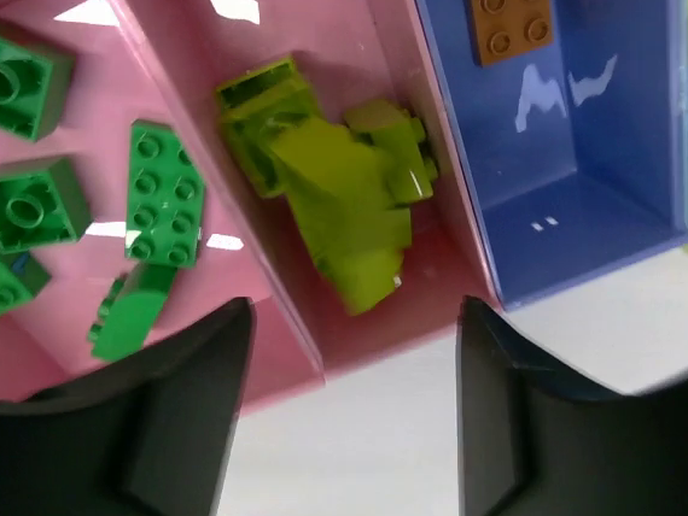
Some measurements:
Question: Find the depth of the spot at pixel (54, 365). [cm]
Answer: About 25.1 cm

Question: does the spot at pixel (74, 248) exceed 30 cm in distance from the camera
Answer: No

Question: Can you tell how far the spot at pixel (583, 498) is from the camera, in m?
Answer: About 0.060 m

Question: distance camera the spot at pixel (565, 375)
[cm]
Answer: About 8.5 cm

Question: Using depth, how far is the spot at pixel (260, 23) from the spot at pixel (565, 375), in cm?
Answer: About 17.0 cm

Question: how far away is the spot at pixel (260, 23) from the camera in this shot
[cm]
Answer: About 18.7 cm

